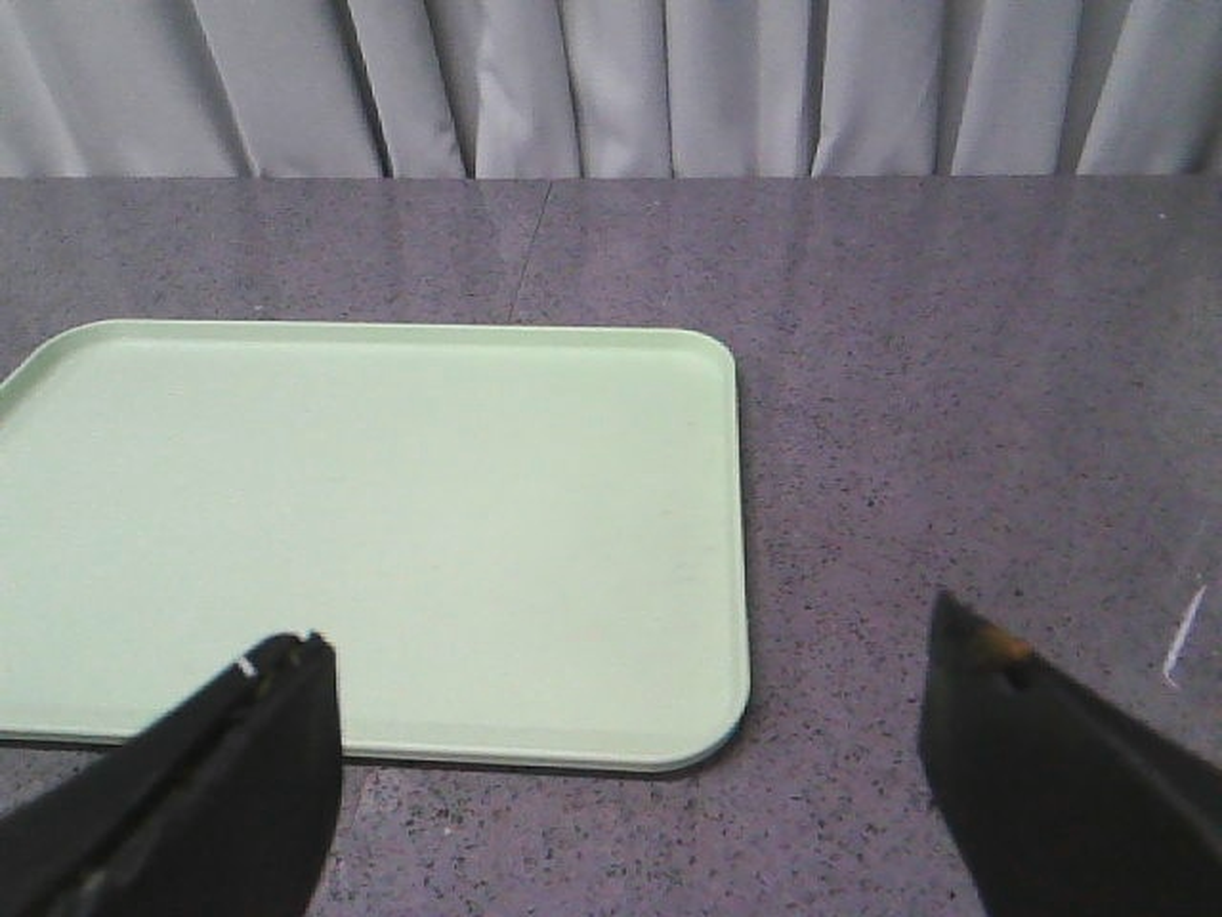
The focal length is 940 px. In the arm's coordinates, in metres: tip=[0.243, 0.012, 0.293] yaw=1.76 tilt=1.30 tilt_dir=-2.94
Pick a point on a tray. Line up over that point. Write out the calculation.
Tray: at (493, 507)
Going straight down, the gripper lands: below the picture
Gap right in the picture ≈ -0.066 m
Gap up in the picture ≈ 0.242 m
Picture right, in the arm's axes = (cos(yaw), sin(yaw)) = (cos(1.76), sin(1.76)) = (-0.188, 0.982)
Picture up, in the arm's axes = (-sin(yaw), cos(yaw)) = (-0.982, -0.188)
Move = gap right × picture right + gap up × picture up = -0.066 × (-0.188, 0.982) + 0.242 × (-0.982, -0.188) = (-0.225, -0.110) m
New position = tip + move = (0.243, 0.012) + (-0.225, -0.110) = (0.018, -0.098) m
Distance to move = √((-0.225)² + (-0.110)²) = 0.250 m
Already lined up (within 0.02 m)? 0.250 ≥ 0.02, so no
